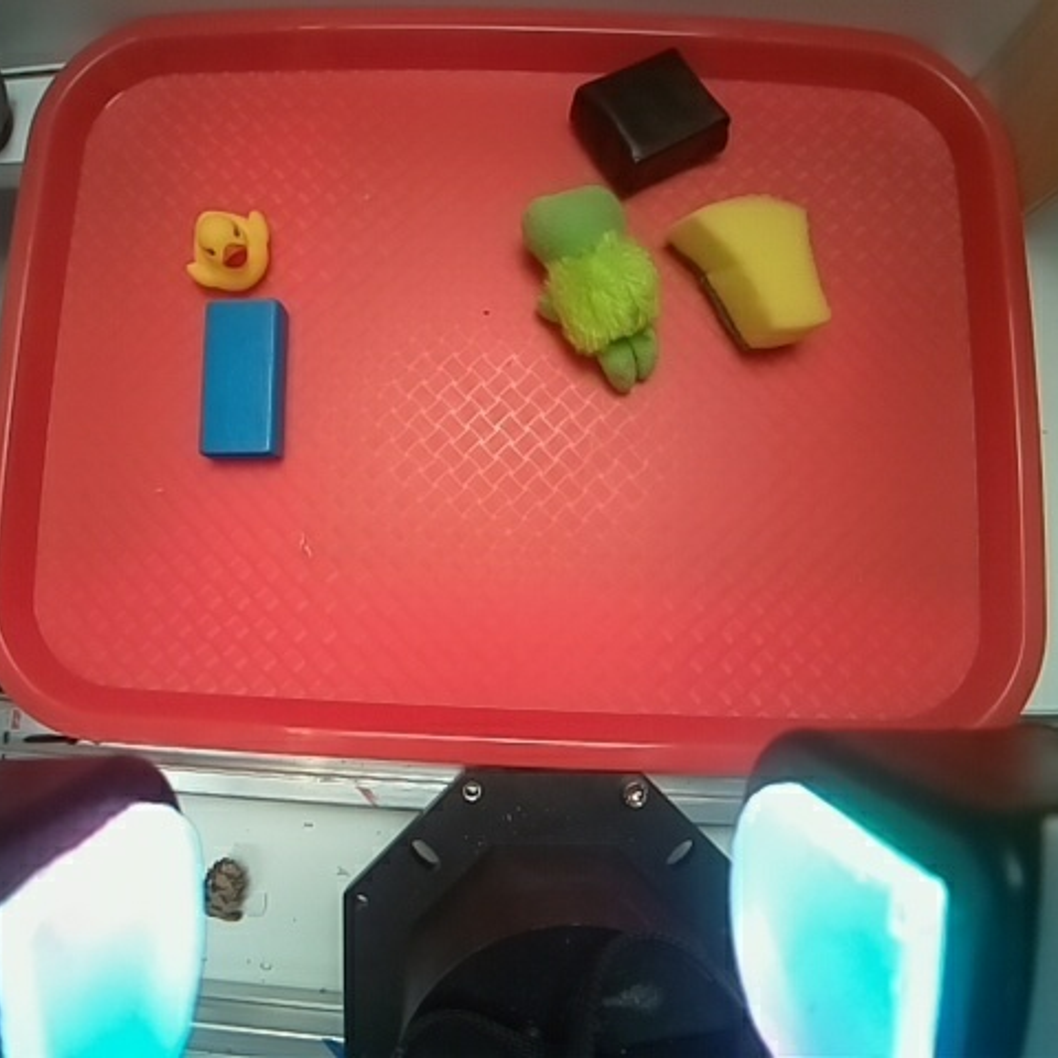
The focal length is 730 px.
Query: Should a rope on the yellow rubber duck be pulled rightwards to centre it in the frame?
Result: yes
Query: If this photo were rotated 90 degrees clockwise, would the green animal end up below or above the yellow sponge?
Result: above
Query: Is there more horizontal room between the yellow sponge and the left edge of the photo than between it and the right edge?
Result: yes
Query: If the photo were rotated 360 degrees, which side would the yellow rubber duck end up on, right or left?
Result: left
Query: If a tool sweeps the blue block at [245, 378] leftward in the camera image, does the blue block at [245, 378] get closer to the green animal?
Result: no
